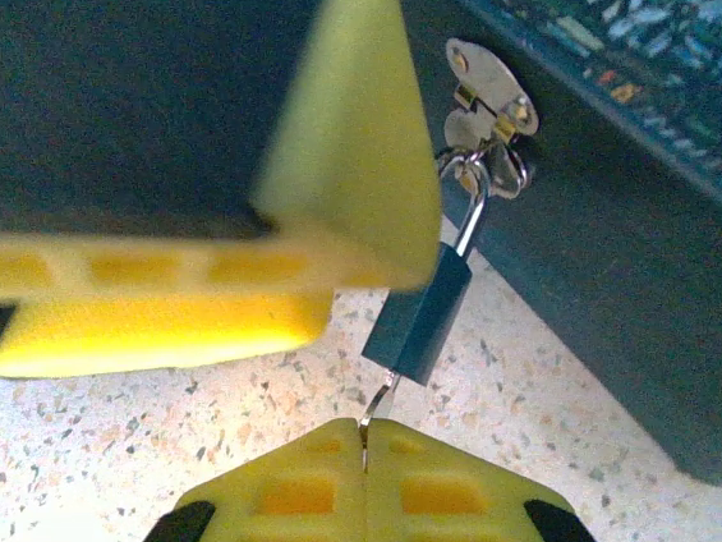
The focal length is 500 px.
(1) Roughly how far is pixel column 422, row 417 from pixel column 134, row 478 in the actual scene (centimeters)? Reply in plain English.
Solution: The distance from pixel column 422, row 417 to pixel column 134, row 478 is 7.5 cm.
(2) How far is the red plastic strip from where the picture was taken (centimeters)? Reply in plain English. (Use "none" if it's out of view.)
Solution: none
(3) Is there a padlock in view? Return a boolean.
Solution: true
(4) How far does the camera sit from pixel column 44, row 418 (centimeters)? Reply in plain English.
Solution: Pixel column 44, row 418 sits 13.6 cm from the camera.
